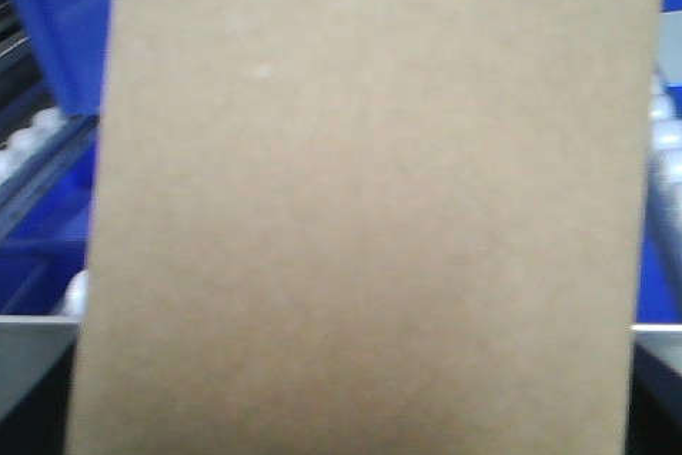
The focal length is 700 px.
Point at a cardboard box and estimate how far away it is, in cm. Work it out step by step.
Position in the image: (371, 201)
Opposite edges: (97, 162), (643, 208)
Size in pixels = √((643 - 97)² + (208 - 162)²) = 548 px
True size ≈ 6.1 cm
Distance = focal length · true size / size in pixels = 700 · 6.1 / 548 = 7.8 cm
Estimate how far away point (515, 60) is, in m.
0.077
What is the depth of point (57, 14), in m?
0.560
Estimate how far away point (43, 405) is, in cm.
8.7
